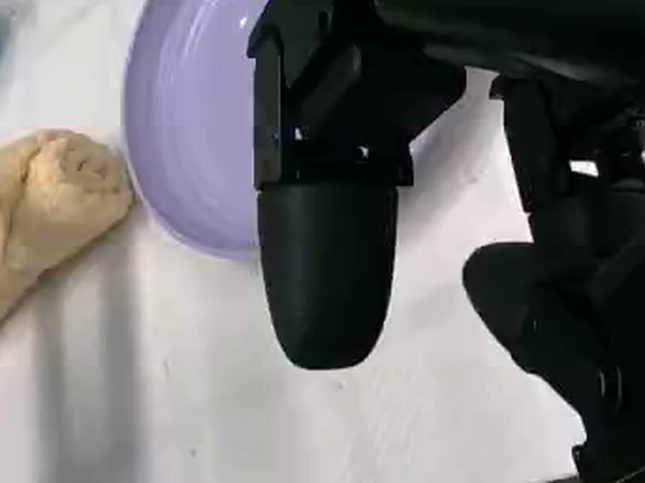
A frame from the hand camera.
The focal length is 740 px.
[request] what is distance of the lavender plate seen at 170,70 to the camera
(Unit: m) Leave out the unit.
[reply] 0.395
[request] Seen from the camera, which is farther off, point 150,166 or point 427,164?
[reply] point 150,166
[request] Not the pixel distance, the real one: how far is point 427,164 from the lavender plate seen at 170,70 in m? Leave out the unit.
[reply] 0.168
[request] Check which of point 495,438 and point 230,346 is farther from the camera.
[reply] point 230,346
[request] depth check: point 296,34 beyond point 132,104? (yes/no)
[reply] No.
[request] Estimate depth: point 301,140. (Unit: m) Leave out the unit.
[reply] 0.121
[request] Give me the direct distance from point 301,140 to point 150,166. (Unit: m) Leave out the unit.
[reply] 0.270
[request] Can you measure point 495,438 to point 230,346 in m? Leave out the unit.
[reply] 0.136
